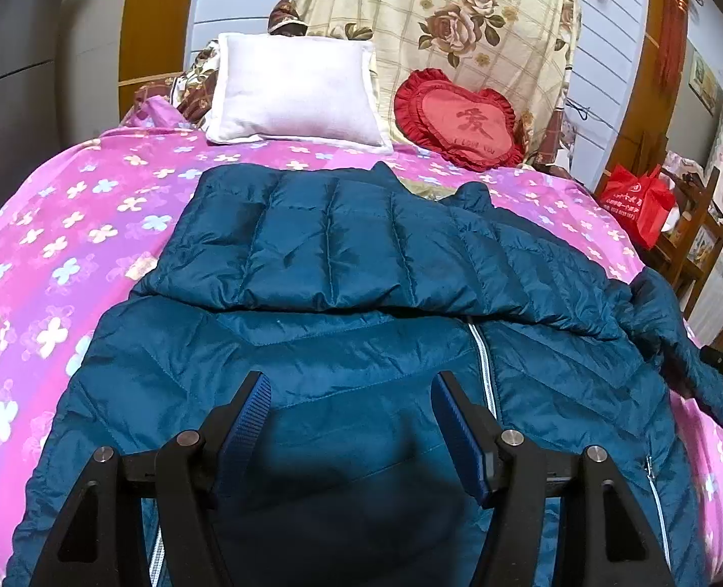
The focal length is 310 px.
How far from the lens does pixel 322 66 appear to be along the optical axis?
0.586 m

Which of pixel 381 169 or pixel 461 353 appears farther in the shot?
pixel 381 169

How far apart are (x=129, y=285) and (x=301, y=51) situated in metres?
0.687

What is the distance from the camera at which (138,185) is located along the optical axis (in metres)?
0.350

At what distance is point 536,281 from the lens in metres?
0.267

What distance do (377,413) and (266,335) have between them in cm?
8.4

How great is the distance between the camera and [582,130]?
888mm

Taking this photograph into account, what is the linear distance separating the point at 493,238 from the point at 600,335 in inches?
6.36

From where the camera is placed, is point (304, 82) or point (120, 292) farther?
point (304, 82)

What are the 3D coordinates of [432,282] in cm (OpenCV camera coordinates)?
(5.2, -0.8, 22.2)

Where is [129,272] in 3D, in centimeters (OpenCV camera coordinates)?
(-21.1, -2.0, 22.5)

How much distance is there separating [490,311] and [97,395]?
0.904 feet

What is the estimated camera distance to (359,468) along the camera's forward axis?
13.2 centimetres

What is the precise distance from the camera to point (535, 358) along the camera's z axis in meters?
0.212

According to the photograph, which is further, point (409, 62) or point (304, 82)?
point (409, 62)

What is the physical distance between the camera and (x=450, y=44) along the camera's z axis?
2.299 ft

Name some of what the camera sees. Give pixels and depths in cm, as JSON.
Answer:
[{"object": "red heart-shaped cushion", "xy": [458, 119], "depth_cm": 79.3}, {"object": "white pillow", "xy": [296, 94], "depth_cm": 55.8}]

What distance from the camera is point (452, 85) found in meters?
0.794
